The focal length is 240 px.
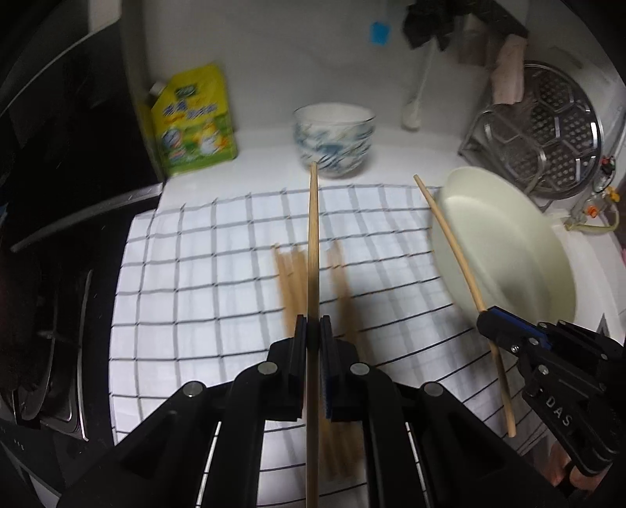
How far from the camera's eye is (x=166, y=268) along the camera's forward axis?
0.794 ft

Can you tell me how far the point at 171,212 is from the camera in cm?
27.9

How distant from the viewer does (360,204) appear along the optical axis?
320mm

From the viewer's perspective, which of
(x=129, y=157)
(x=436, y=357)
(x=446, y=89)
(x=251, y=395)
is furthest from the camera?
(x=446, y=89)

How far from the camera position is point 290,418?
6.6cm

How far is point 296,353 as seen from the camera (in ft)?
0.278

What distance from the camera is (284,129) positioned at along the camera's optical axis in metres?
0.378

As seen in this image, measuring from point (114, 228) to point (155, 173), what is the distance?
0.108 meters

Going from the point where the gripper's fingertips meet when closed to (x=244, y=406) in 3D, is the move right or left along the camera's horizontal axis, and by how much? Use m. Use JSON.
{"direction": "left", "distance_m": 0.019}

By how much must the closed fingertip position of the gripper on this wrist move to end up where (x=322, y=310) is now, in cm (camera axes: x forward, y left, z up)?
(10.9, -1.0, -1.4)

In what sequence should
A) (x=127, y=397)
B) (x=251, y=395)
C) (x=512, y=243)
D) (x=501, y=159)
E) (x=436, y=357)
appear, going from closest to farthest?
1. (x=251, y=395)
2. (x=127, y=397)
3. (x=436, y=357)
4. (x=512, y=243)
5. (x=501, y=159)

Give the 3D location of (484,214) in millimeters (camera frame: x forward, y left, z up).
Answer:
(326, -295, 82)

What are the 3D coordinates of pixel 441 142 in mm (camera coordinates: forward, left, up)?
(462, -311, 289)

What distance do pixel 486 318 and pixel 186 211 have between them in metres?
0.342

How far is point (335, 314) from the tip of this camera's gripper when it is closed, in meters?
0.111

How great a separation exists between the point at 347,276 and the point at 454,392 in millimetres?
181

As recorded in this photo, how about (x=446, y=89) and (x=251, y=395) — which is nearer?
(x=251, y=395)

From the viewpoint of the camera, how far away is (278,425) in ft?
0.572

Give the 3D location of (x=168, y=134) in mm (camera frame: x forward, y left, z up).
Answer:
(292, 230, 205)

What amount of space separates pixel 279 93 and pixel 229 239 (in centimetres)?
26.2

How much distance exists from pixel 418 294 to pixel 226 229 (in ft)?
0.793

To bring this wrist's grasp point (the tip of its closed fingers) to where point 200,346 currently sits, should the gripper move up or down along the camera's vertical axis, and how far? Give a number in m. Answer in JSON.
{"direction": "down", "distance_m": 0.048}

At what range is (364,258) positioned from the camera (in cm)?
27.9

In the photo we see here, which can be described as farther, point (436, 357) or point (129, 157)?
point (129, 157)

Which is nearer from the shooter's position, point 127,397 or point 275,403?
point 275,403

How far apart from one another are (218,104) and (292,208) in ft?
0.712

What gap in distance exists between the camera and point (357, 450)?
0.163 metres
